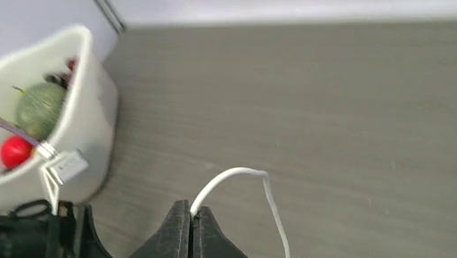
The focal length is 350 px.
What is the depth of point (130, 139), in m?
0.65
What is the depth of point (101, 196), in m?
0.60
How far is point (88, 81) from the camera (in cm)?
57.6
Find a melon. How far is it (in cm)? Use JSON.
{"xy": [39, 108], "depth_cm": 62.6}
